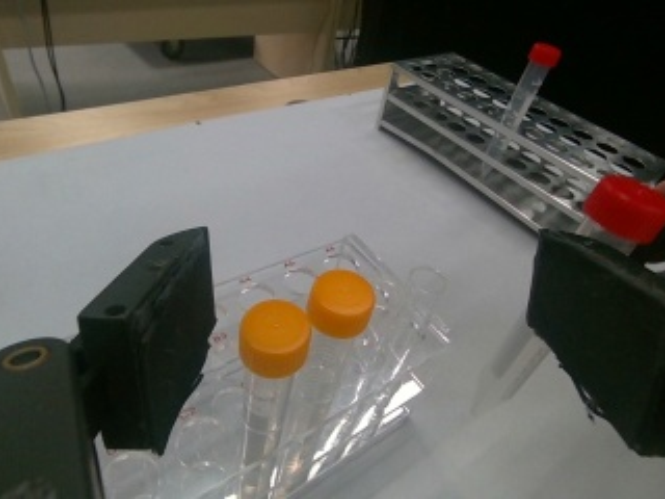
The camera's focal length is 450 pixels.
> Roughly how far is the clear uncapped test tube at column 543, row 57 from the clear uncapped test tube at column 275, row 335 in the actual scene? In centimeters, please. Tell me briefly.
Best guess: 32.9 centimeters.
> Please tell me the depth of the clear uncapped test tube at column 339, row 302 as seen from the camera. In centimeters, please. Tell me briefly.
It's roughly 13.9 centimeters from the lens.
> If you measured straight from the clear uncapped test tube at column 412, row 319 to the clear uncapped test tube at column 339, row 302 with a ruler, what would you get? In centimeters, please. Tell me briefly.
That's roughly 7.9 centimeters.
